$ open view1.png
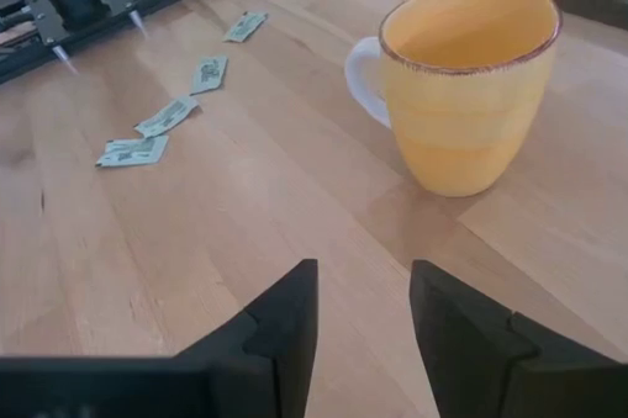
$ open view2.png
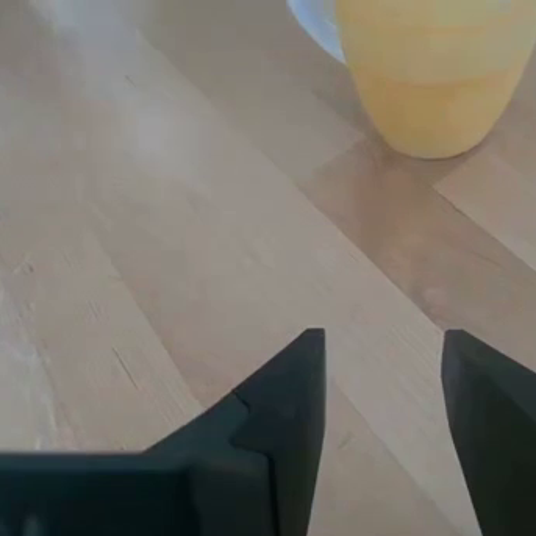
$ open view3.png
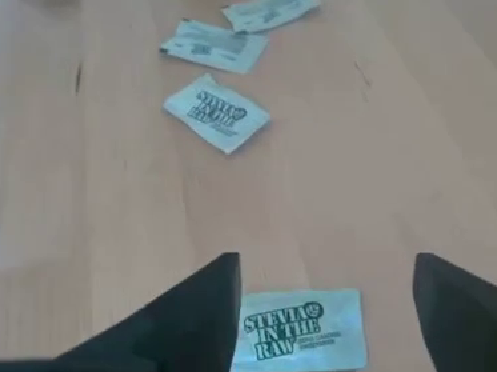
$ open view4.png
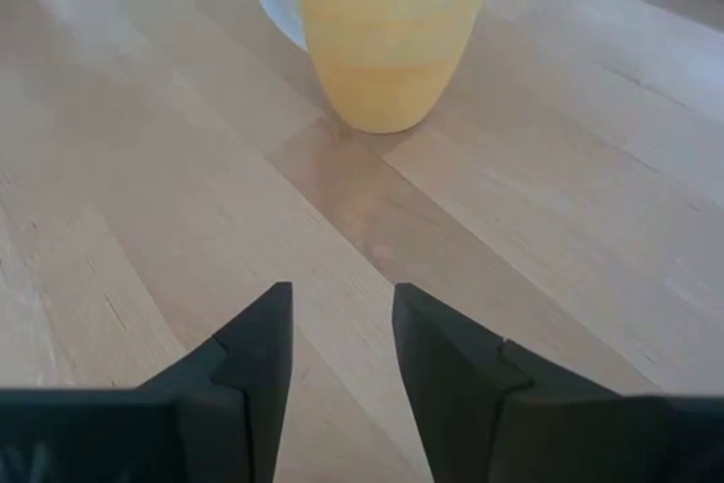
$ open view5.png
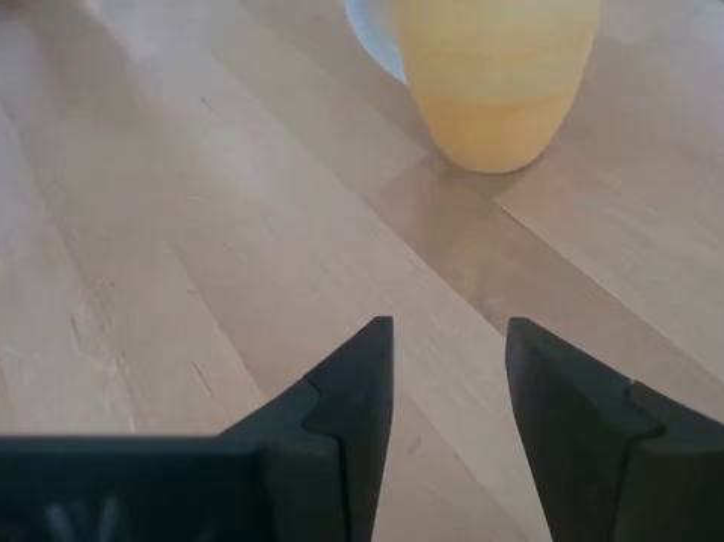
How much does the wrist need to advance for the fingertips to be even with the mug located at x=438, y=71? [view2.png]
approximately 113 millimeters
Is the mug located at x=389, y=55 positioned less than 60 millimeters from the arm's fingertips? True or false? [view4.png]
false
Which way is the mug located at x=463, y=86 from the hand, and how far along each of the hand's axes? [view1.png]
50 millimeters to the right / 49 millimeters up / 96 millimeters forward
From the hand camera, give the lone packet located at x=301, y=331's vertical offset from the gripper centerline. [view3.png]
52 millimeters down
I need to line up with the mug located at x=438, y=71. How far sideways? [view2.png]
27 millimeters to the right
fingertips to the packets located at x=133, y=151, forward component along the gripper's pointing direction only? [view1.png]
approximately 265 millimeters
